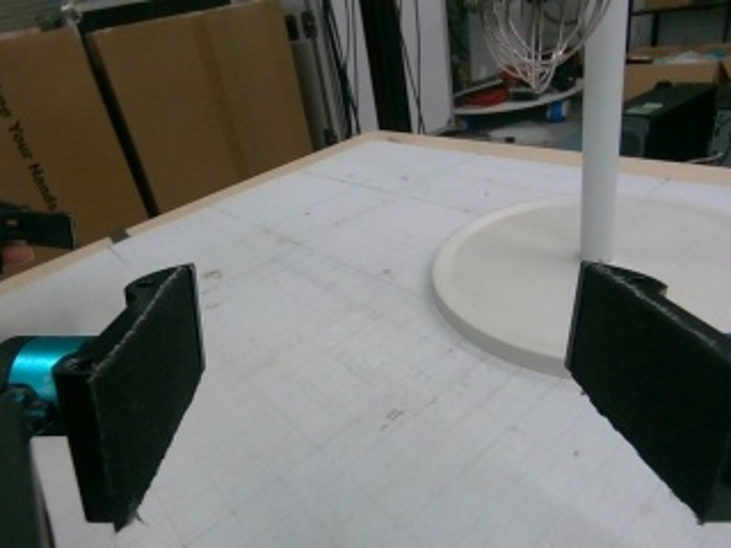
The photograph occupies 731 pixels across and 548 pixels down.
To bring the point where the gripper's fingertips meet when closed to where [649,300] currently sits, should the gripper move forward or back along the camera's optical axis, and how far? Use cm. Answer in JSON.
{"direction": "back", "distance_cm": 2.9}

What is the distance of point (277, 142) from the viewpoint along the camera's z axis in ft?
7.241

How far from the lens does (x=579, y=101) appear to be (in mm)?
3054

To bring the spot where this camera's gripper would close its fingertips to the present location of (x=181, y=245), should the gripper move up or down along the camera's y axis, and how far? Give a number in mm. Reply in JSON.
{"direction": "up", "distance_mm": 36}

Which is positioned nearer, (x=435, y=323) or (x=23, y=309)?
(x=435, y=323)

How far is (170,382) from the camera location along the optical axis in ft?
0.271

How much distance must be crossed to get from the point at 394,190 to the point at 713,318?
0.328 metres

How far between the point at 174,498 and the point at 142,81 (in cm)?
192.0

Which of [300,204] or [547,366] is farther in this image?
[300,204]

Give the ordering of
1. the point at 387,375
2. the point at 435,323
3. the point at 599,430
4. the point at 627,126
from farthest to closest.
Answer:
the point at 627,126 → the point at 435,323 → the point at 387,375 → the point at 599,430

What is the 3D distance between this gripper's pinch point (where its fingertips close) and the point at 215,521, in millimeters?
161

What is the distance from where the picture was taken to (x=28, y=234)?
0.309 metres

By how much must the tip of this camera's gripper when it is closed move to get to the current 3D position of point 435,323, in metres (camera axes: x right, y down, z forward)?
(0.042, 0.025, 0.205)

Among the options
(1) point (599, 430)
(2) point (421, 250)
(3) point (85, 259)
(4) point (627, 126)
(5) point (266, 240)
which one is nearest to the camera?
(1) point (599, 430)

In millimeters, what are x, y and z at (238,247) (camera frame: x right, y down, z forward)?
(-123, -25, 472)

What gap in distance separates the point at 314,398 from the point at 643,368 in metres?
0.210

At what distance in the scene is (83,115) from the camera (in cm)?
173.3

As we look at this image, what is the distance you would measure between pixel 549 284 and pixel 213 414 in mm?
214

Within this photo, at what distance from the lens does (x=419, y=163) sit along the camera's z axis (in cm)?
59.7

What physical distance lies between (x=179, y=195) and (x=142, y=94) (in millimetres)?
408

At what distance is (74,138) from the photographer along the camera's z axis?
173.6 centimetres

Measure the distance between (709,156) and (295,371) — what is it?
68.16 inches

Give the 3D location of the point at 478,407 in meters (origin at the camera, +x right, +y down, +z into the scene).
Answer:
(0.056, 0.066, 0.250)

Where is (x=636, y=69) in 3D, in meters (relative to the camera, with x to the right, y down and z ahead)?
(1.251, -0.950, 2.376)

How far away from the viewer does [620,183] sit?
1.475ft

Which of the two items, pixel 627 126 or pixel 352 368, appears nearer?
pixel 352 368

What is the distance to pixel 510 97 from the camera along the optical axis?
290.8cm
